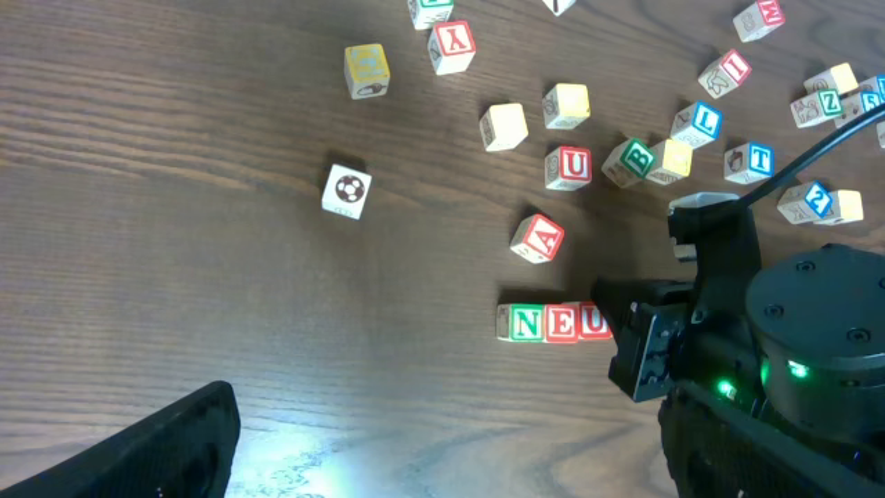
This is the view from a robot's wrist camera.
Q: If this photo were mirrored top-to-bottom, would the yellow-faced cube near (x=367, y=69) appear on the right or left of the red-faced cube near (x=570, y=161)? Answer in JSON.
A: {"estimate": "left"}
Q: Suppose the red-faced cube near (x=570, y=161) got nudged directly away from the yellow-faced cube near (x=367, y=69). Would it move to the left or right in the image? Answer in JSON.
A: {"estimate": "right"}
